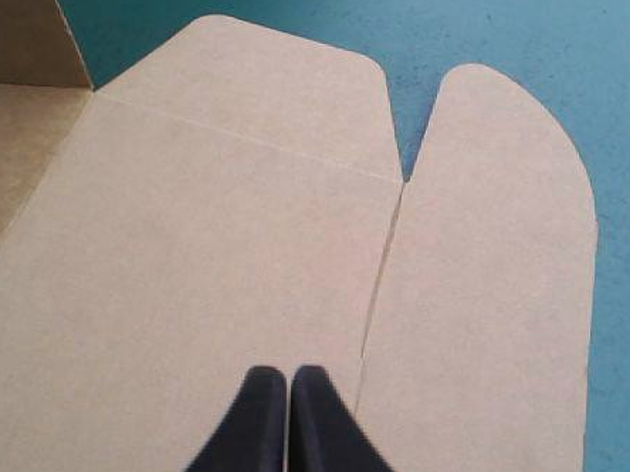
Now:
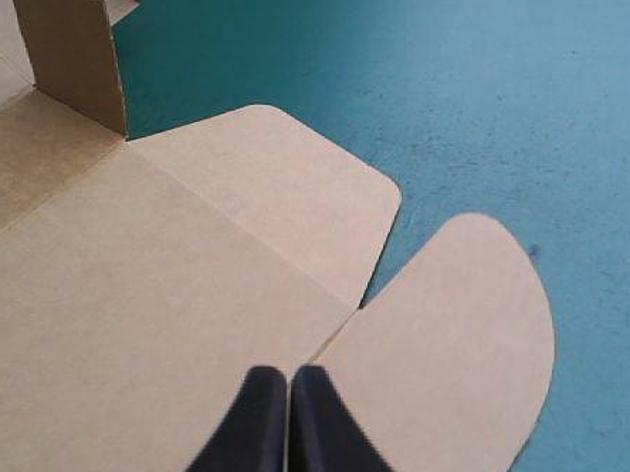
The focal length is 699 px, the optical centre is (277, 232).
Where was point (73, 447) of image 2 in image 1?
[44, 441]
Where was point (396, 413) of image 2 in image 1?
[388, 382]
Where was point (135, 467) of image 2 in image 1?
[113, 458]
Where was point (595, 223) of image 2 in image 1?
[593, 160]
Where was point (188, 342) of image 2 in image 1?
[162, 316]
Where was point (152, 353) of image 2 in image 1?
[124, 331]
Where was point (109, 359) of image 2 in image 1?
[78, 340]
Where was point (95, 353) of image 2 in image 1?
[62, 335]
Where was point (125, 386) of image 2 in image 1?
[97, 369]
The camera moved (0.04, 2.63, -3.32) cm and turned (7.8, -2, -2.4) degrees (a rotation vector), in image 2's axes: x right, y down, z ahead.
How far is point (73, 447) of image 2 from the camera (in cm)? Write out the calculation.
In image 1: (44, 441)
Lens distortion: small
Without the rotation = (44, 441) rotated by (-7.8, 2, 2.4) degrees = (49, 537)
Shift in y = 537 - 447 = 90 px
Pixels from centre = 537 - 232 = 305 px
Depth = (focal length * move down - pixels from centre * move ahead) / shift = (699 * 2.63 - 305 * (-3.32)) / 90 = (1838.37 - (-1012.6)) / 90 = 2850.97 / 90 = 31.7 cm
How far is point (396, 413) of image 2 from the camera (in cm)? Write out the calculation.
In image 1: (388, 382)
Lens distortion: small
Without the rotation = (388, 382) rotated by (-7.8, 2, 2.4) degrees = (409, 492)
Shift in y = 492 - 413 = 79 px
Pixels from centre = 492 - 232 = 260 px
Depth = (focal length * move down - pixels from centre * move ahead) / shift = (699 * 2.63 - 260 * (-3.32)) / 79 = (1838.37 - (-863.2)) / 79 = 2701.57 / 79 = 34.2 cm
